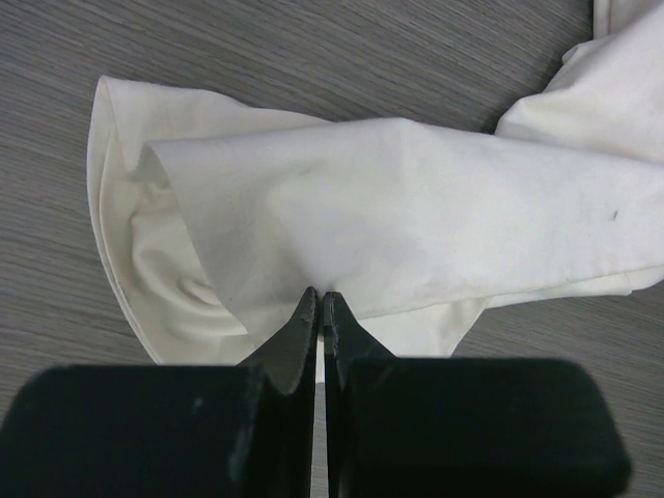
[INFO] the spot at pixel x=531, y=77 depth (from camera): 23.5 cm
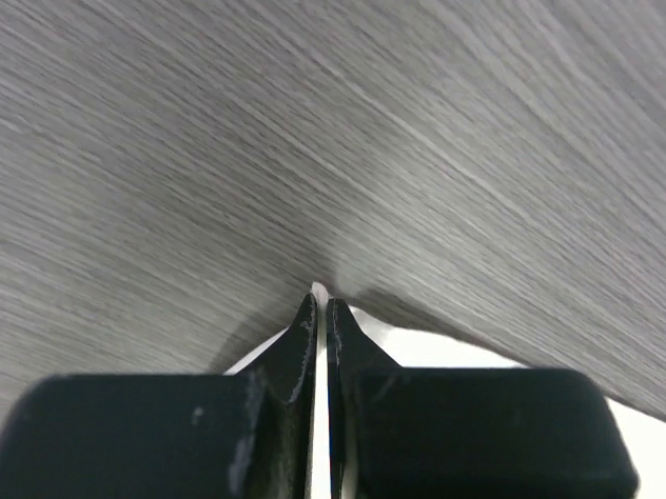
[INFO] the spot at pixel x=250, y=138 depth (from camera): 12.8 cm
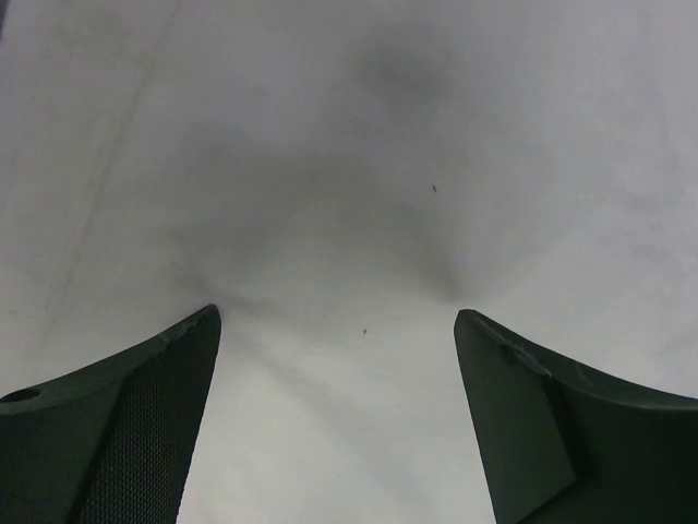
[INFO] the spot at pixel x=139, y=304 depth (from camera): 14.4 cm
